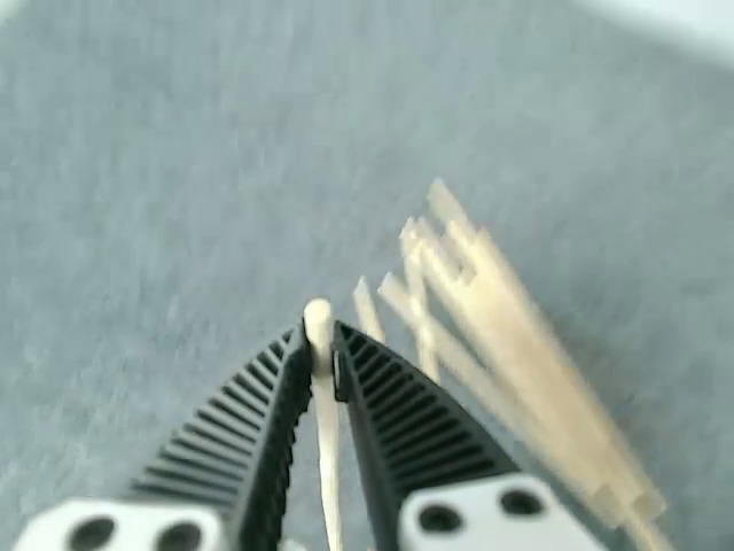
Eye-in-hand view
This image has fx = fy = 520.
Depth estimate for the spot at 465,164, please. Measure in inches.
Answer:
14.7 inches
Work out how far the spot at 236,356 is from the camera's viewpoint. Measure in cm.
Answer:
32.8 centimeters
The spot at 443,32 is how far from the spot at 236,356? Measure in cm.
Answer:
29.2 centimeters
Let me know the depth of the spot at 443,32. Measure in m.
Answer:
0.408 meters
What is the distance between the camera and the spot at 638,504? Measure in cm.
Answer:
30.2 centimeters
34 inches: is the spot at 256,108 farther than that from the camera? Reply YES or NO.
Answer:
NO
